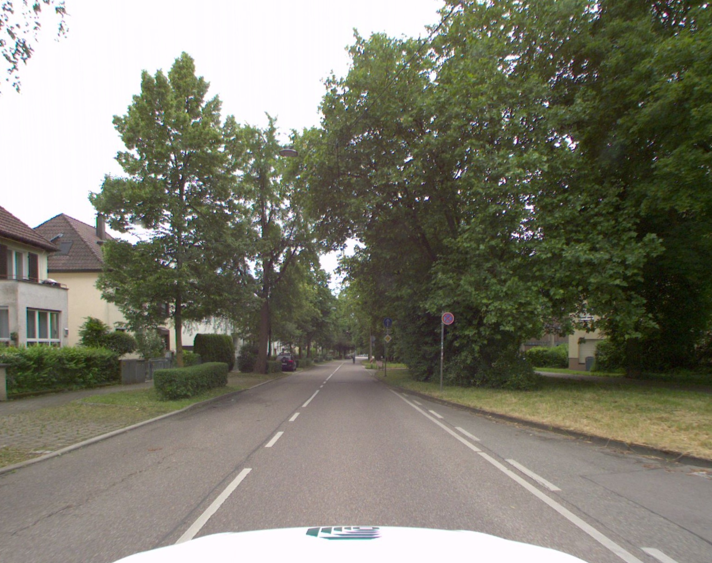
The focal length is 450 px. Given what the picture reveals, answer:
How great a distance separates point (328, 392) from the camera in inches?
747

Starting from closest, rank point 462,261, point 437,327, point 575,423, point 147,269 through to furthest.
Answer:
point 575,423 < point 147,269 < point 462,261 < point 437,327

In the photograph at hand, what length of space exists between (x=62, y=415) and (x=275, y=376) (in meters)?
19.2

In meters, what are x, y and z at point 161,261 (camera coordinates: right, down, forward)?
(-6.63, -0.63, 15.26)

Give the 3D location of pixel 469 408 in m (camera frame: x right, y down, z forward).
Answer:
(3.19, 3.55, 12.48)

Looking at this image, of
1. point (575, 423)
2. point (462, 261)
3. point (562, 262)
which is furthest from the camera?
point (462, 261)

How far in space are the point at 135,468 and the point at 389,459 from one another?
365cm

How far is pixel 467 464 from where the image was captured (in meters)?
6.03

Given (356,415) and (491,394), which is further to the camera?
(491,394)

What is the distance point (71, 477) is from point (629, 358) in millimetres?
26423

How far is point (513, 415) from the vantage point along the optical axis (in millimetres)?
10418

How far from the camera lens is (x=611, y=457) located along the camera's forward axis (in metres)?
6.56

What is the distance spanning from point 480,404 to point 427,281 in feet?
27.7

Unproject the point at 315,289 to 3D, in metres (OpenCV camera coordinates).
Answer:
(-4.73, 1.10, 51.86)

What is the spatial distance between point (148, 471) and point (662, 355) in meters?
32.4

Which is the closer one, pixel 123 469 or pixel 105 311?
pixel 123 469

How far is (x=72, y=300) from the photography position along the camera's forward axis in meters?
27.5

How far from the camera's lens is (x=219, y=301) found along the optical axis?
16262 mm

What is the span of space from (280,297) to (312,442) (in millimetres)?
21322

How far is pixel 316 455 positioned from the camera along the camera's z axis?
6.81 metres

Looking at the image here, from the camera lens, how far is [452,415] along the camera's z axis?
11175mm

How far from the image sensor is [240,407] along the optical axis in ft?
44.0

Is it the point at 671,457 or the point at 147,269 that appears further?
the point at 147,269
